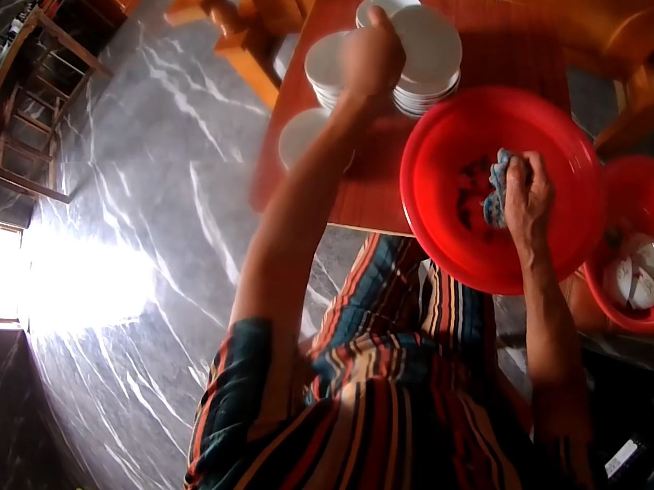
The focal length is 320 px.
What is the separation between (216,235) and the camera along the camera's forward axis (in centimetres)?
114.6

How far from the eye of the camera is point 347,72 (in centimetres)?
30.6

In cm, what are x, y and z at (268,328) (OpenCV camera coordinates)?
(-4.9, 6.8, 25.3)

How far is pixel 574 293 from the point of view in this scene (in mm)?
530

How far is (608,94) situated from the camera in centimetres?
72.6

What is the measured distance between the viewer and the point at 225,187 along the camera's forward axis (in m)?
1.158

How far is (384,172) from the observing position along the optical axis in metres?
0.524

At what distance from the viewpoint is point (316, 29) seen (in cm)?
58.9

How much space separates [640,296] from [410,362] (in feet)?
1.535

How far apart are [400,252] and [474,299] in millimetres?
153

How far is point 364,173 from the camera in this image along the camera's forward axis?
52.7 centimetres

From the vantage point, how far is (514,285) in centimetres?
34.1

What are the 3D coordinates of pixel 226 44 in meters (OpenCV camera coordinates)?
(-0.321, -0.569, 0.768)

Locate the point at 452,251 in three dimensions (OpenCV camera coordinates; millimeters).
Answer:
(155, 9, 377)
